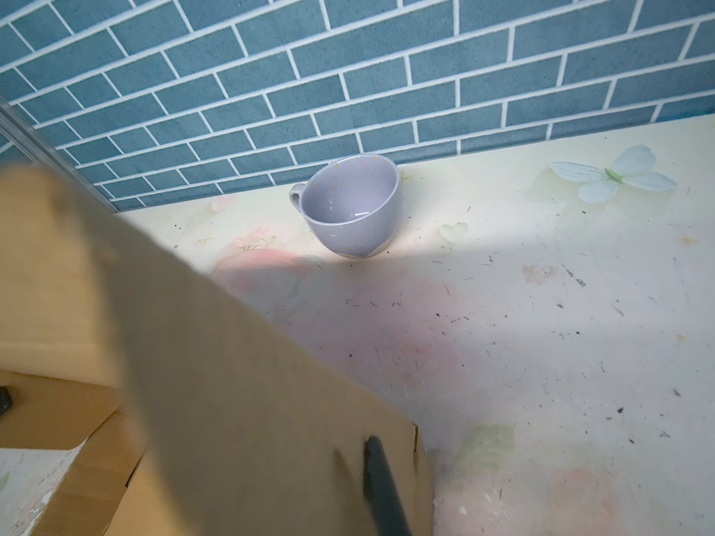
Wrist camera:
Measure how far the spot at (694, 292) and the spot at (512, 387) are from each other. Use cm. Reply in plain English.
I get 17.5 centimeters.
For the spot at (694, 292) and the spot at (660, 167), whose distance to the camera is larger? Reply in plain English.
The spot at (660, 167), I'd say.
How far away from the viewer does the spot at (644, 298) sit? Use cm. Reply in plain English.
It's about 26.6 centimeters away.
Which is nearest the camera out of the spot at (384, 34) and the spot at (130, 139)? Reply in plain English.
the spot at (384, 34)
